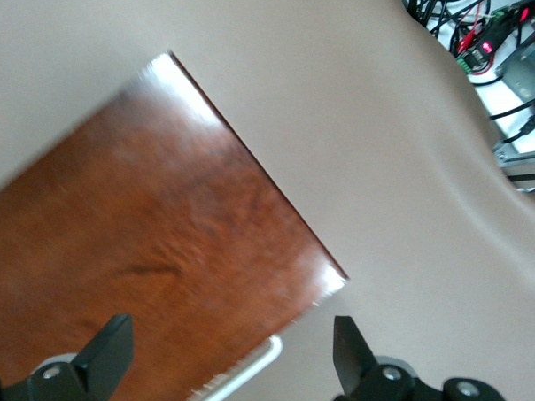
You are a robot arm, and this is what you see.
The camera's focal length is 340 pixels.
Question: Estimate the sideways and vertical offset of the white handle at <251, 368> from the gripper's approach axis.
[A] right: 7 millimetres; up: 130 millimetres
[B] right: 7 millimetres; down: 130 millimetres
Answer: B

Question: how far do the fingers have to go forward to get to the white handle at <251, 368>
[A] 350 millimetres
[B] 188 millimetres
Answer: B

